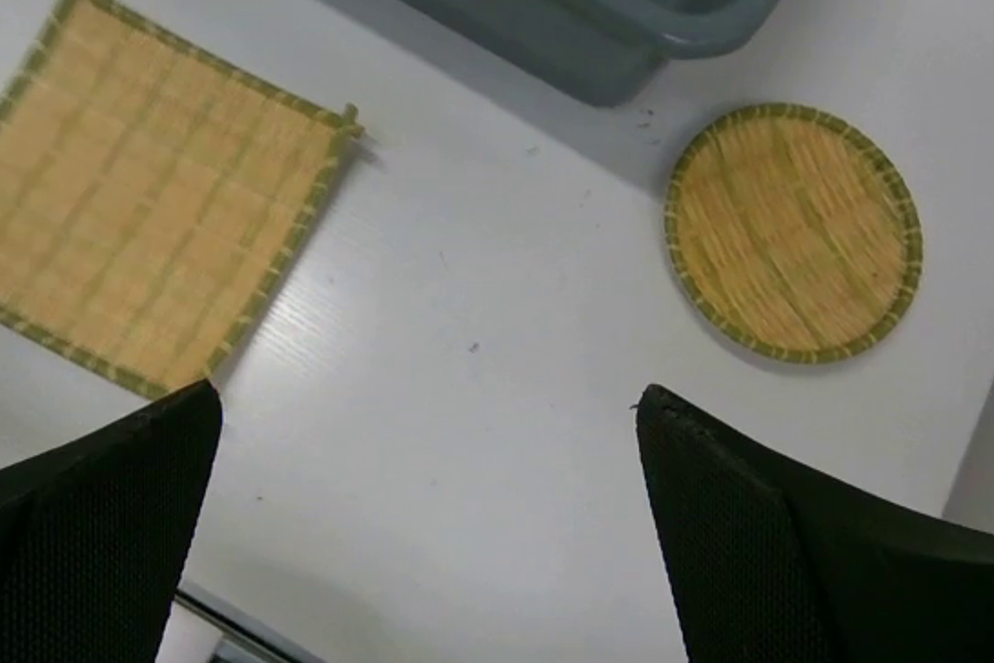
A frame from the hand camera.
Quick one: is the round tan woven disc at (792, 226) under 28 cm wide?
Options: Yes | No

Yes

